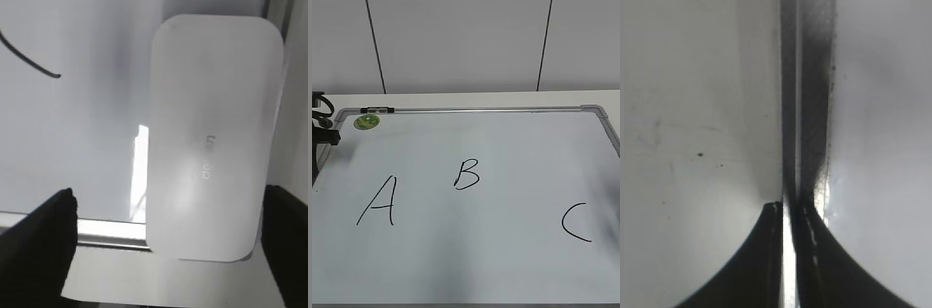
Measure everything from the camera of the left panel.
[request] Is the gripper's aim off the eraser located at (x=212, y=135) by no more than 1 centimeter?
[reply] No.
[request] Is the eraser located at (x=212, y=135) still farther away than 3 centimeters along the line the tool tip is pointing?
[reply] Yes.
